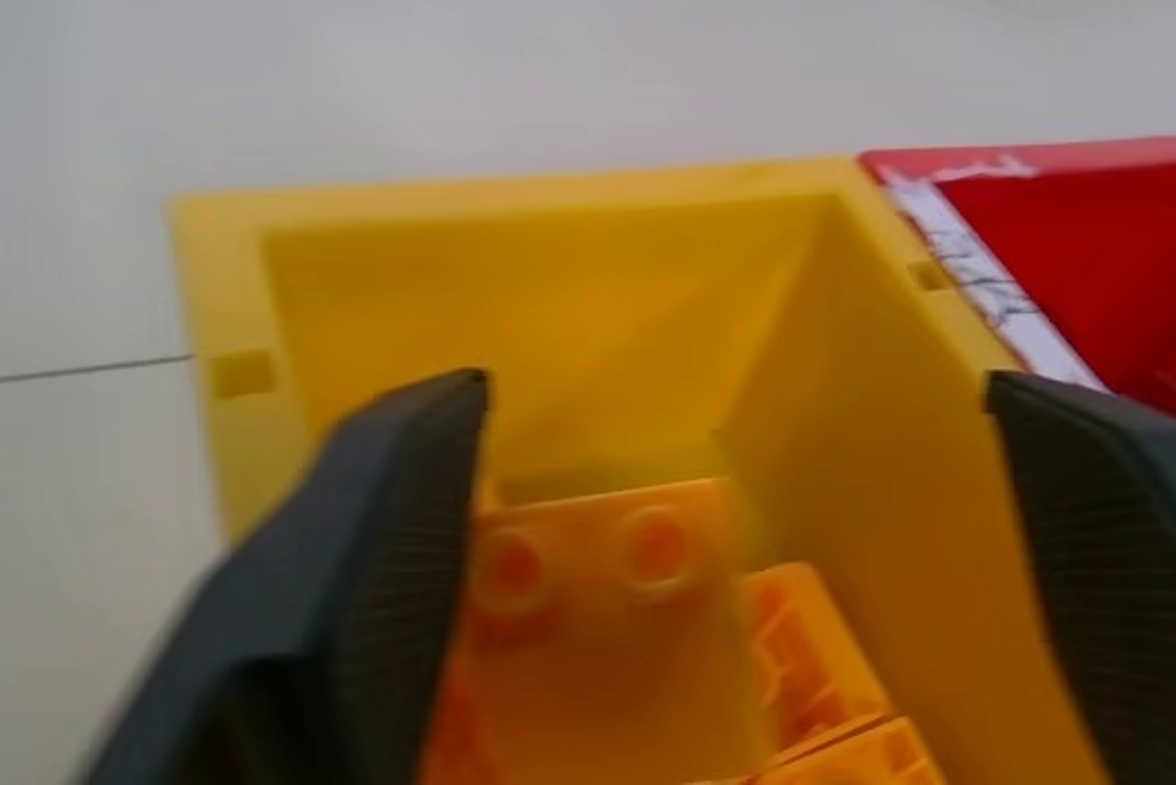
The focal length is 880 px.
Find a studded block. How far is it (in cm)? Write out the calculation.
Location: (614, 643)
Edges: (468, 662), (745, 624)
Apparent span = sqrt((745 - 468)^2 + (662 - 624)^2) = 280 px
True span ≈ 3.4 cm
Depth = focal length * true span / apparent span = 880 * 3.4 / 280 = 10.7 cm
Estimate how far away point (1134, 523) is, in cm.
7.1
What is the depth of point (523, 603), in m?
0.104
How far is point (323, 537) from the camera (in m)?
0.064
